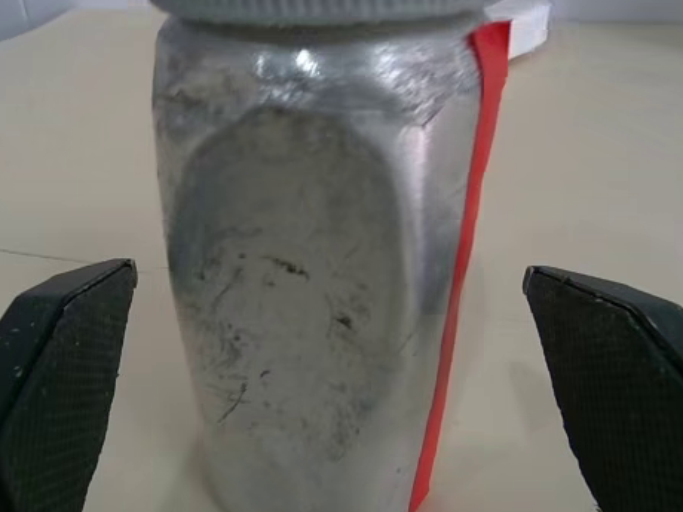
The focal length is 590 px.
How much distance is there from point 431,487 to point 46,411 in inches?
4.03

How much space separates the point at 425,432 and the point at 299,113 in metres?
0.076

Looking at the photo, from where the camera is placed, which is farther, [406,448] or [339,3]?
[406,448]

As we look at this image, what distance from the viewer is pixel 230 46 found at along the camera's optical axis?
0.071 meters

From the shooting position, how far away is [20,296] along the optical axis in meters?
0.074

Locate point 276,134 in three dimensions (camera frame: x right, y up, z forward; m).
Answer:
(-0.008, 0.015, 0.072)

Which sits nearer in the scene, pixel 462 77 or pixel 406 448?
pixel 462 77

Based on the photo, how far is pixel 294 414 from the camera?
102 mm

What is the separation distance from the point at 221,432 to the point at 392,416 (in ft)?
0.109

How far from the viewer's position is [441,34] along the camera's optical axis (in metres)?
0.073

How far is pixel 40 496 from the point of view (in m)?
0.063

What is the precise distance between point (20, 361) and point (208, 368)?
0.141ft

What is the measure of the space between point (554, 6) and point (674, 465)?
1.830 feet

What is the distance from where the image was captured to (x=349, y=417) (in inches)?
4.01

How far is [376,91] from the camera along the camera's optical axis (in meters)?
0.070

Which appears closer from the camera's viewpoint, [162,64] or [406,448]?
[162,64]

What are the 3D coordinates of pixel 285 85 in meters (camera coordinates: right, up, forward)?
(-0.007, 0.021, 0.070)

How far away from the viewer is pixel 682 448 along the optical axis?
67 mm

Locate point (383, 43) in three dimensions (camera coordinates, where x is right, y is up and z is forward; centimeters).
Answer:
(0.5, 2.5, 6.9)

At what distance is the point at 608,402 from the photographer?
8.0cm

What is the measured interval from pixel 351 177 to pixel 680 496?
0.170ft
